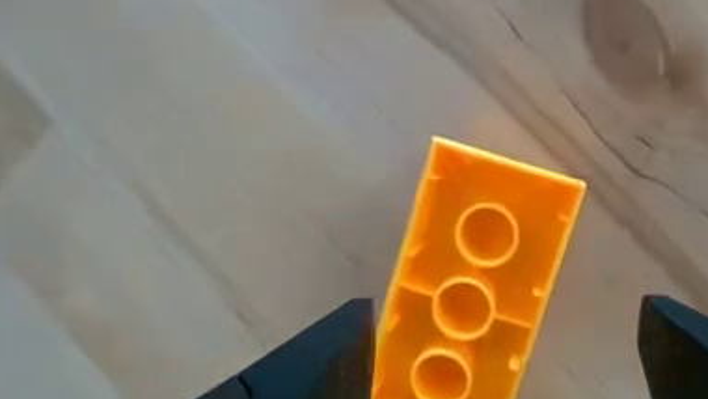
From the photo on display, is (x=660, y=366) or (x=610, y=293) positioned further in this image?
(x=610, y=293)

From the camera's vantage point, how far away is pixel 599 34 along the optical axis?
0.131 m

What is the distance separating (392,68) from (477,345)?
0.224 ft

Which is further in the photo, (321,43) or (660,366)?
(321,43)

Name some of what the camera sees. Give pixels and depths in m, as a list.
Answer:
- orange block (470, 308): 0.119 m

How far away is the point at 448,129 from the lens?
142 millimetres

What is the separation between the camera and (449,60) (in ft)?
0.463

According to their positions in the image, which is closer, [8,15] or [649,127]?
[649,127]

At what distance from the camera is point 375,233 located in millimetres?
149

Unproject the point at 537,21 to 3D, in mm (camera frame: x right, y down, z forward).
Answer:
(42, -41, 135)

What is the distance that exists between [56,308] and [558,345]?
0.134 meters

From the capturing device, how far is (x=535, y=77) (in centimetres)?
13.6

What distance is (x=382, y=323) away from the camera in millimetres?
125

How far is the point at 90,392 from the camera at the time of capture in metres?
0.176

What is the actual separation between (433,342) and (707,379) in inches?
2.26

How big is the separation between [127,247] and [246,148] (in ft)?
0.140

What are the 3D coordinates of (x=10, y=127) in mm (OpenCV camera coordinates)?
(-90, -19, 177)

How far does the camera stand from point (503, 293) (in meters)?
0.117
